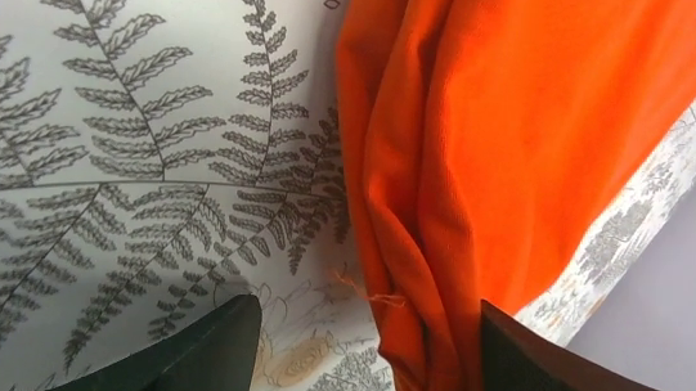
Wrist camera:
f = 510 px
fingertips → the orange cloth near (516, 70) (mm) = 78
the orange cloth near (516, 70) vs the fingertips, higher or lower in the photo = higher
